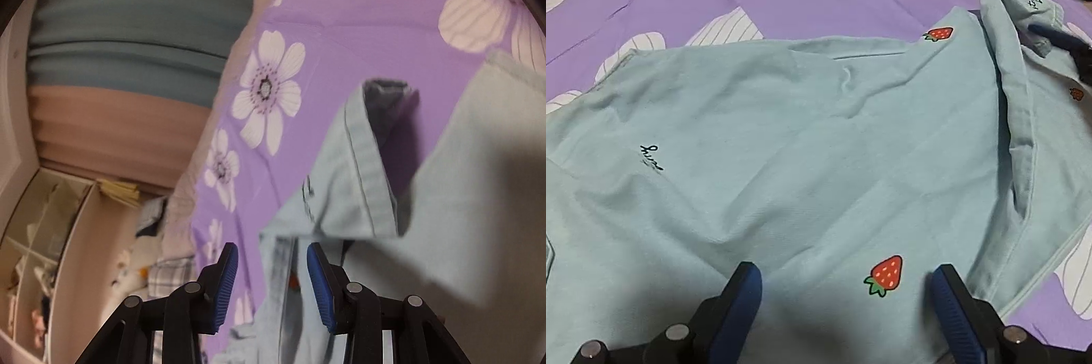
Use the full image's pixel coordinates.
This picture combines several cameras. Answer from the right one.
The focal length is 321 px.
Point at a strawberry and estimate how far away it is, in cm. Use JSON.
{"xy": [883, 274], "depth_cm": 11.2}
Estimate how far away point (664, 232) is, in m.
0.105
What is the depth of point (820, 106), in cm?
15.0
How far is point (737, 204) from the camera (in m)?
0.117
